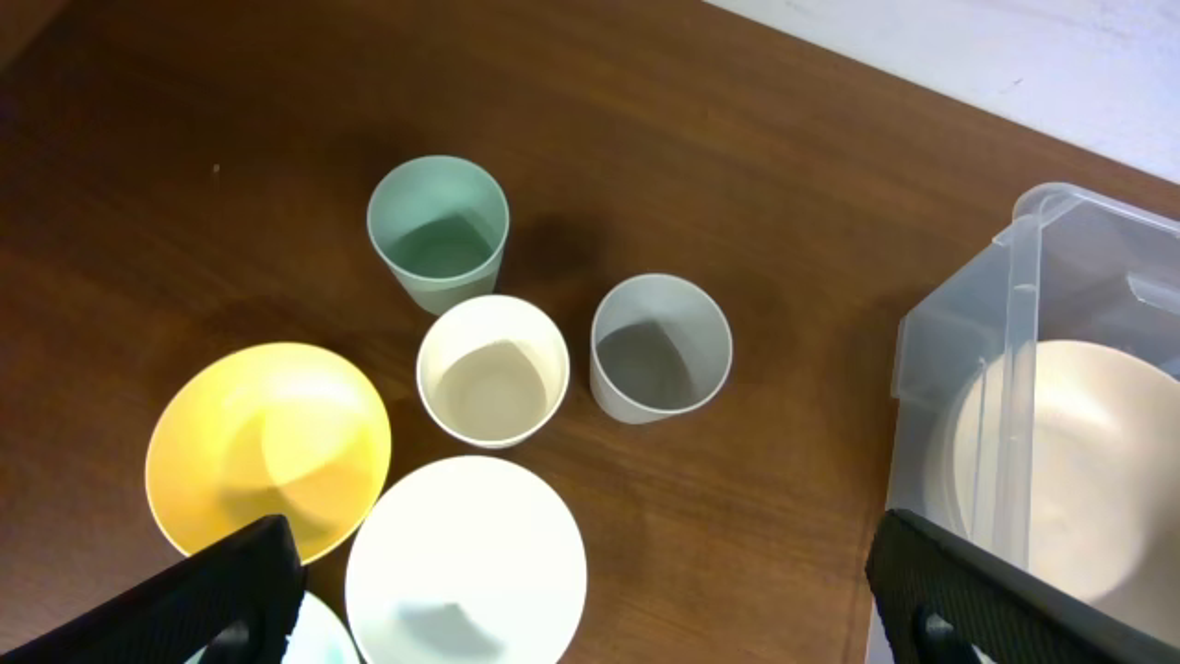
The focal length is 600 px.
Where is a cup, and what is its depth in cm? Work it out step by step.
Pixel: (436, 203)
Edge pixels: (385, 259), (505, 199)
Size in pixels = √((505 − 385)² + (259 − 199)²) = 134 px
Real size ≈ 8.2 cm
Distance from the camera = focal length × real size ÷ size in pixels = 600 × 8.2 ÷ 134 = 36.7 cm
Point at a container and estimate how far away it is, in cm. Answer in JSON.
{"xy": [1072, 279], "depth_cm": 36.1}
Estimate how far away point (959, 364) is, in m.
0.336
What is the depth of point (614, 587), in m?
0.352
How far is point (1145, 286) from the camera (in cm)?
34.8
